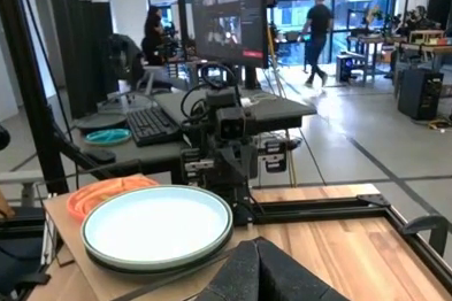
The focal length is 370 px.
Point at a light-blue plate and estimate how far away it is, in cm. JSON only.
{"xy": [159, 228], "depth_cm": 49.3}
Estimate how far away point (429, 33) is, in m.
4.831
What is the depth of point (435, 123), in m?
4.419
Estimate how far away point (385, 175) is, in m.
3.182
